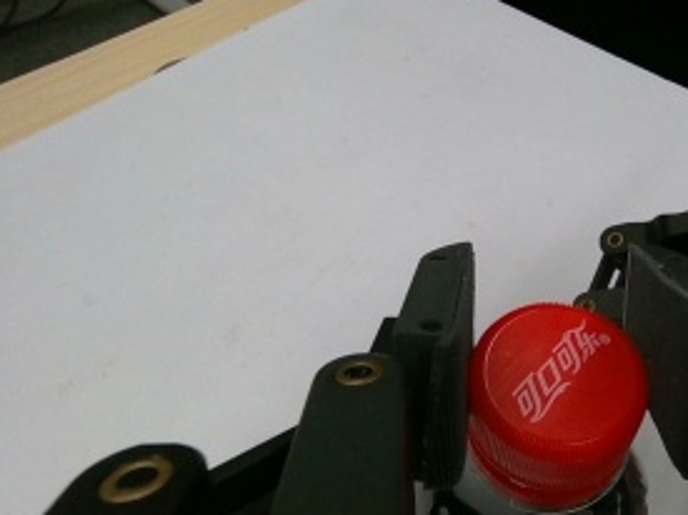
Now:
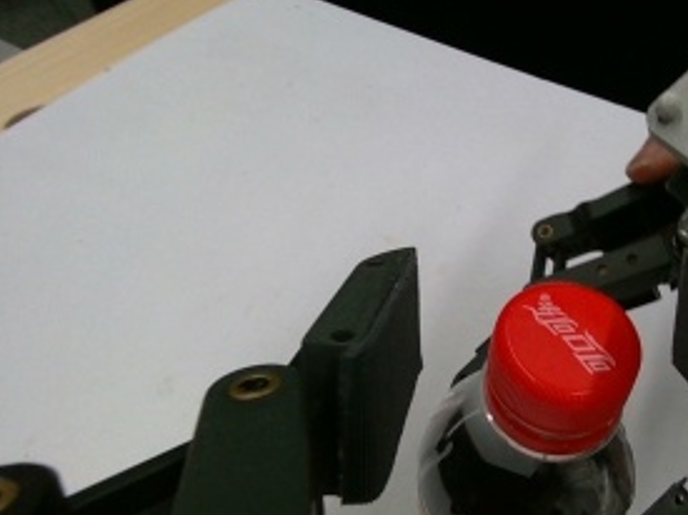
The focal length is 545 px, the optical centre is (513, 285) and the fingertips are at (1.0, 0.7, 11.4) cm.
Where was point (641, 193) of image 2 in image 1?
out of view
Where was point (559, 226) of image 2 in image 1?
[631, 236]
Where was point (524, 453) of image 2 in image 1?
[507, 503]
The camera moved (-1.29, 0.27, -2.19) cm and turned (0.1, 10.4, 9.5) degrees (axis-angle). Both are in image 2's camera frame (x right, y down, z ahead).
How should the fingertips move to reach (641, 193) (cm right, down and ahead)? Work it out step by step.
Match in image 1: out of view, so can't triangulate
Estimated depth ≈ 17.5 cm
Right of the camera = (x - centre x) × depth / focal length = (641 - 513) × 17.5 / 545 = 4.1 cm
Down from the camera = (y - centre y) × depth / focal length = (193 - 285) × 17.5 / 545 = -3.0 cm
Offset = (right, down, depth) - fingertips = (4.1, -3.0, 17.5) - (1.0, 0.7, 11.4) = (3.1, -3.7, 6.1) cm
Between the fingers? no
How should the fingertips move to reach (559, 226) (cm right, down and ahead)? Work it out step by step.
Match in image 1: (631, 236)
Lens distortion: small
Corrected for the turn = (631, 236) rotated by (-0.1, -10.4, -9.5) degrees = (521, 228)
Parallax in x = 521 - 559 = -38 px
Pixels from centre = 521 - 513 = 8 px
Depth = (focal length × move right - pixels from centre × move ahead) / parallax = (545 × (-1.29) - 8 × (-2.19)) / (-38) = (-703.05 - (-17.52)) / (-38) = -685.53 / (-38) = 18.0 cm
Right of the camera = (x - centre x) × depth / focal length = (559 - 513) × 18.0 / 545 = 1.5 cm
Down from the camera = (y - centre y) × depth / focal length = (226 - 285) × 18.0 / 545 = -1.9 cm
Offset = (right, down, depth) - fingertips = (1.5, -1.9, 18.0) - (1.0, 0.7, 11.4) = (0.5, -2.6, 6.6) cm
Between the fingers? no
